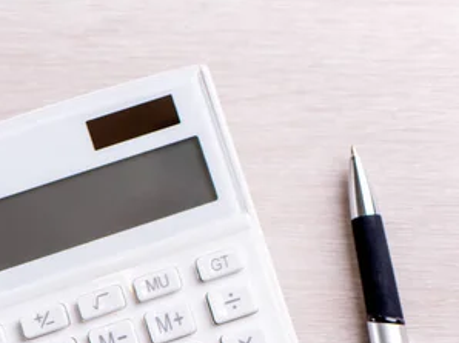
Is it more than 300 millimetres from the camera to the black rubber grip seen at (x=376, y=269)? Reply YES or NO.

YES.

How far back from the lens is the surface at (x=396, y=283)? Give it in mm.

414 millimetres.

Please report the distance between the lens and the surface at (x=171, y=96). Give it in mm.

401 millimetres.

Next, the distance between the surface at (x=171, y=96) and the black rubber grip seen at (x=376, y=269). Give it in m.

0.079 metres.

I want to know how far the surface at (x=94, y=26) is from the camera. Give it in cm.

42.7 centimetres.

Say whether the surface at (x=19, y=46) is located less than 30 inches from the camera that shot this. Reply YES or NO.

YES.

